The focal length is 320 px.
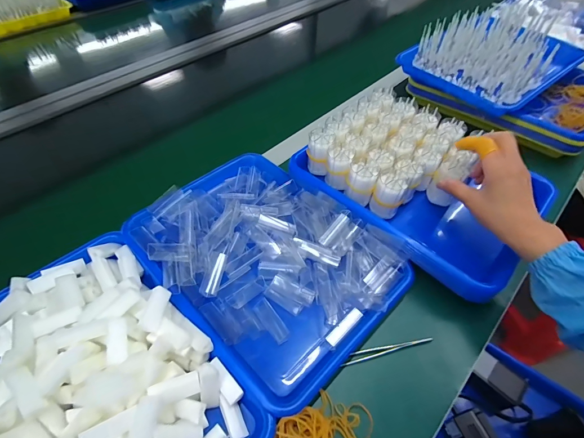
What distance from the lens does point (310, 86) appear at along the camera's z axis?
1.77 m

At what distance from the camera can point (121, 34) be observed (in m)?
1.18

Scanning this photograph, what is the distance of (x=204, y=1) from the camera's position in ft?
4.38

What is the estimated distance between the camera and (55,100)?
1.47m

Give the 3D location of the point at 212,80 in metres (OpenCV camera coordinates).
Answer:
(-0.513, -0.889, 2.071)

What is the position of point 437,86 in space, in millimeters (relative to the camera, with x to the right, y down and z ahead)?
(283, -257, 626)

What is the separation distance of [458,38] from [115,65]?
1.64m

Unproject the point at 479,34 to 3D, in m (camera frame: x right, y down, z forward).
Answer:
(0.387, -0.379, 0.667)

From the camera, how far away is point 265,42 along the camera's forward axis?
2.16 metres

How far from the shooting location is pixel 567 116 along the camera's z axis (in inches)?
23.63

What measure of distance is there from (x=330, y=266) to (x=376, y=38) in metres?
1.64

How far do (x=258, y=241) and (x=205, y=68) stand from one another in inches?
77.86

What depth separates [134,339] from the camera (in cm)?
31.5

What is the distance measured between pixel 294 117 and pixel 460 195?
1543mm

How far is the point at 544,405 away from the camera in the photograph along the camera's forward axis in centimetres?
55.9

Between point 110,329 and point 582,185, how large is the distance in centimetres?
102.3

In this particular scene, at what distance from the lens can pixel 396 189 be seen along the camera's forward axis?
411 mm

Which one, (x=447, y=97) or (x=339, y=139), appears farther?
(x=447, y=97)

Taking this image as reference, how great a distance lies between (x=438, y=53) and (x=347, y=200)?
16.14 inches

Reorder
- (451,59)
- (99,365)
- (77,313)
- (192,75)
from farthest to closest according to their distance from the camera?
(192,75) → (451,59) → (77,313) → (99,365)

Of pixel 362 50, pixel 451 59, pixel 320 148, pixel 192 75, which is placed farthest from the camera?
pixel 192 75

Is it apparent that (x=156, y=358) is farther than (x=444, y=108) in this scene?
No

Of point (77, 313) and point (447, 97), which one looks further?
point (447, 97)
